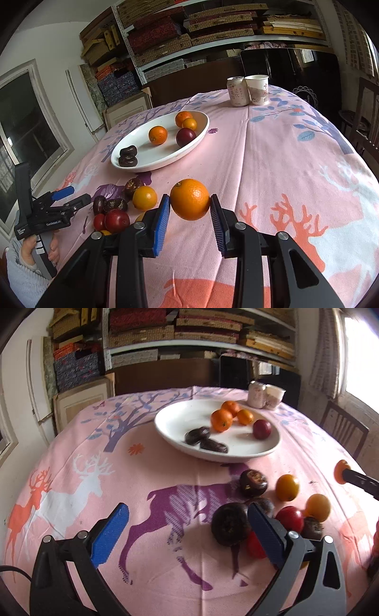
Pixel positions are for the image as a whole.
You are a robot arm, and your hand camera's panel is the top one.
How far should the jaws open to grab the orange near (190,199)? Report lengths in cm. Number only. 3.2
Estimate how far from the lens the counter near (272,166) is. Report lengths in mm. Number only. 191
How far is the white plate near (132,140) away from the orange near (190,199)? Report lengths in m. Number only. 0.353
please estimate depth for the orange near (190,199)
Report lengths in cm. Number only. 11.0
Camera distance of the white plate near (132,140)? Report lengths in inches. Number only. 15.9
